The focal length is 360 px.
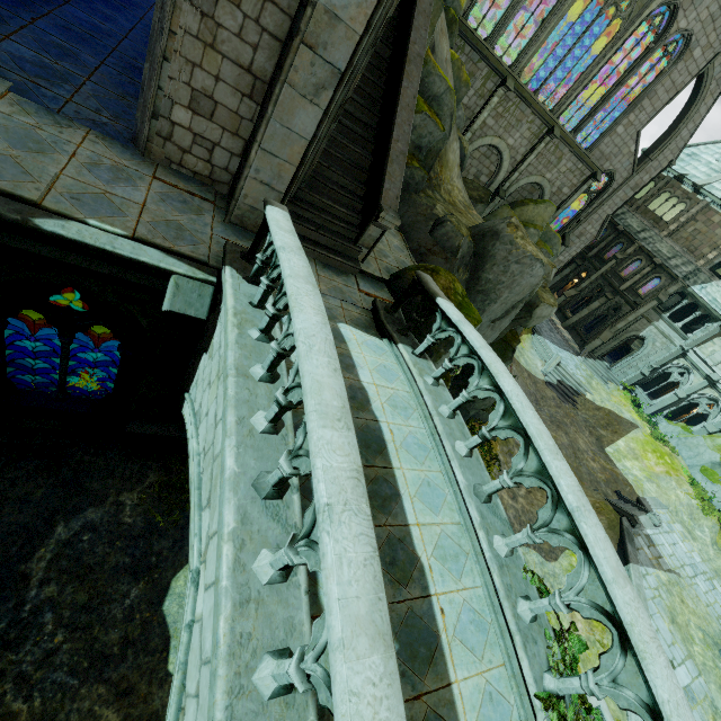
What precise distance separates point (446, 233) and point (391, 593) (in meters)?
10.1

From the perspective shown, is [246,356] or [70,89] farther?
[70,89]

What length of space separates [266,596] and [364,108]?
976 centimetres

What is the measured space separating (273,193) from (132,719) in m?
9.99

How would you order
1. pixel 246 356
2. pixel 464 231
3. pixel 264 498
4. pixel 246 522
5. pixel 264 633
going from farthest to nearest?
pixel 464 231
pixel 246 356
pixel 264 498
pixel 246 522
pixel 264 633

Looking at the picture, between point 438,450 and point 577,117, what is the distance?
3340 cm

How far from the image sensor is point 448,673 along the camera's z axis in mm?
3566

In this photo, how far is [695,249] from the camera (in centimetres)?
2998

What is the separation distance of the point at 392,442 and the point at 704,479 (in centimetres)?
3304

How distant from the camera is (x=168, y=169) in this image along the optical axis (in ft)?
22.4

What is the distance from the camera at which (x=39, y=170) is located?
509 centimetres

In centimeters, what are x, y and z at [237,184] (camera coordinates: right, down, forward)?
(-230, -328, 671)

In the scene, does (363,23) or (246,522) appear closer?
(246,522)

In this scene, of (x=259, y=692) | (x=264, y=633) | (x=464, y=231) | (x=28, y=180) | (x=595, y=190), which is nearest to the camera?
(x=259, y=692)

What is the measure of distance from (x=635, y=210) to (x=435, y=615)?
43.4m

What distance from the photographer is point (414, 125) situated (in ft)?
39.1

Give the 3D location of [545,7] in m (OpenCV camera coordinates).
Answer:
(16.69, -31.81, 32.47)

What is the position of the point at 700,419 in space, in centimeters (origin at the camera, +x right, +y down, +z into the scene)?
(3545, 617, 3762)

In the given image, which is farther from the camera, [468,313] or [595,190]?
[595,190]

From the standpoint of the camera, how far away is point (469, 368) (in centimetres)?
1594

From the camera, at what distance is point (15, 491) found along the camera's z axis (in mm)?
7652

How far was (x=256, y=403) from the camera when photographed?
12.7 ft

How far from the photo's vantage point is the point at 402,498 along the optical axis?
14.9 feet
